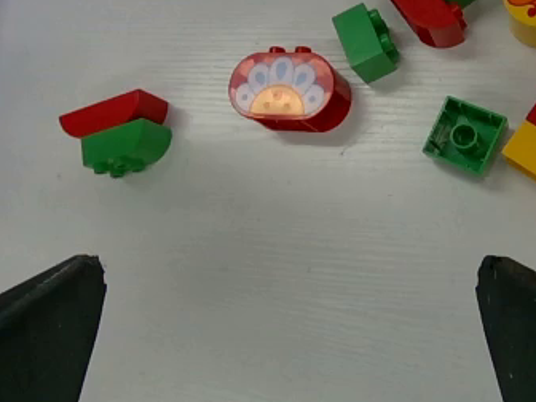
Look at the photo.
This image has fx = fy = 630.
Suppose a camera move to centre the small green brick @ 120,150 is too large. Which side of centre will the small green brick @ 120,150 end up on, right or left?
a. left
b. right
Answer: b. right
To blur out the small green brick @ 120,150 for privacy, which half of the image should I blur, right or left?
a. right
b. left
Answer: b. left
